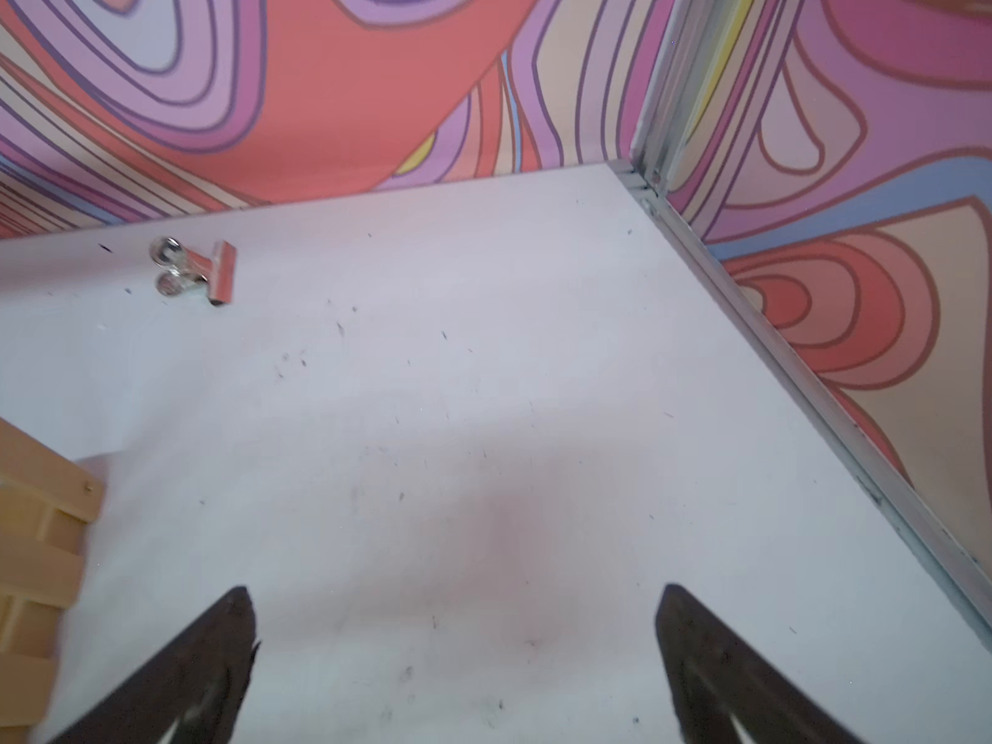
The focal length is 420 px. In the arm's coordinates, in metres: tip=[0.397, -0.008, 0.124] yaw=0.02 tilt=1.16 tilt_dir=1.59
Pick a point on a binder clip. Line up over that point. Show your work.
Binder clip: at (199, 270)
Spot straight below the gripper: (459, 673)
Offset right in the image ≈ -0.202 m
Offset up in the image ≈ 0.238 m
Image right, in the arm's axes = (cos(yaw), sin(yaw)) = (cos(0.02), sin(0.02)) = (1.000, 0.020)
Image up, in the arm's axes = (-sin(yaw), cos(yaw)) = (-0.020, 1.000)
Move = offset right * image right + offset up * image up = -0.202 * (1.000, 0.020) + 0.238 * (-0.020, 1.000) = (-0.207, 0.234) m
New position = tip + move = (0.397, -0.008) + (-0.207, 0.234) = (0.190, 0.226) m
Length of the move = sqrt((-0.207)^2 + 0.234^2) = 0.312 m
Lined up already (within 0.02 m)? 0.312 >= 0.02, so no
